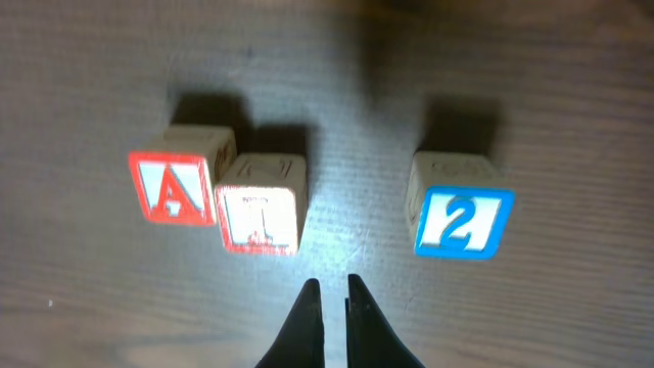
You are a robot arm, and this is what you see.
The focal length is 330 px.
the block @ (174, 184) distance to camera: 11.9 centimeters
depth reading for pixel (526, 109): 12.6 centimeters
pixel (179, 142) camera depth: 12.3 centimeters
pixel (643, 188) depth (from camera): 13.6 centimeters
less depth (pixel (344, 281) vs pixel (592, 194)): pixel (592, 194)
